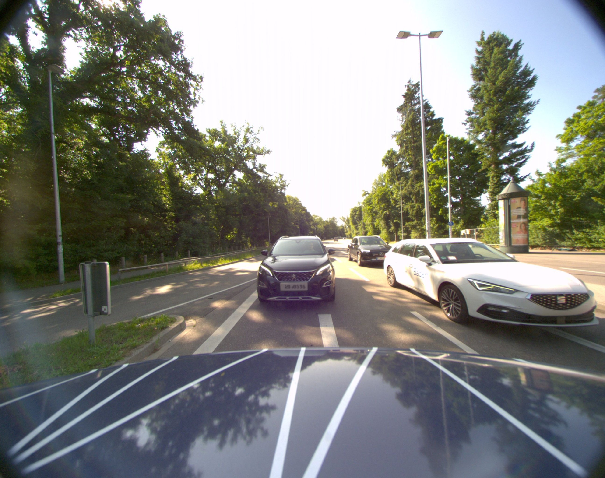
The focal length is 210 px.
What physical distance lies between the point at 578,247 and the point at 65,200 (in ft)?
109

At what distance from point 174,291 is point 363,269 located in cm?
828

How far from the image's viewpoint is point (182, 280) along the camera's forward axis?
10155 mm

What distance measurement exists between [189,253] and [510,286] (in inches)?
857

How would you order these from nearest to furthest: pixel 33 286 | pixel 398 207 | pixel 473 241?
pixel 33 286 → pixel 473 241 → pixel 398 207

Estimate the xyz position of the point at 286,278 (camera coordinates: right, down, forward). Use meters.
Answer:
(-0.34, 0.75, 4.27)

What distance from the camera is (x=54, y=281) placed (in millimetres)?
10900

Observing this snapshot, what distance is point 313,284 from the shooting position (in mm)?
4292

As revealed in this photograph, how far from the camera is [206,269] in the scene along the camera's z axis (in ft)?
43.7

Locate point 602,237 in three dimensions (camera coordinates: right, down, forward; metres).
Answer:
(19.63, -0.29, 13.98)

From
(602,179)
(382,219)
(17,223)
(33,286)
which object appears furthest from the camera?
(382,219)

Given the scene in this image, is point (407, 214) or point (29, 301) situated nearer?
point (29, 301)

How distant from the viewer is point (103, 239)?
13674mm

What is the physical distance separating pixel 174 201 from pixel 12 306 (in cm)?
1852

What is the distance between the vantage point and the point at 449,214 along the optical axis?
105 feet

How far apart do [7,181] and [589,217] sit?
33290mm

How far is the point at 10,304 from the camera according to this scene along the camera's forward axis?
6809 millimetres

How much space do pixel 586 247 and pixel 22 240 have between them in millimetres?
32800

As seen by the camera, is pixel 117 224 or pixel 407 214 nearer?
pixel 117 224

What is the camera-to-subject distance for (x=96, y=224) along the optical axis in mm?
12787

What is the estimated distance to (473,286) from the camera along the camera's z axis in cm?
334

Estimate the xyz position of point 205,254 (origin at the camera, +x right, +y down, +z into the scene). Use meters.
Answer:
(-11.36, 1.47, 24.65)

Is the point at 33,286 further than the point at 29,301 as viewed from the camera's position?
Yes
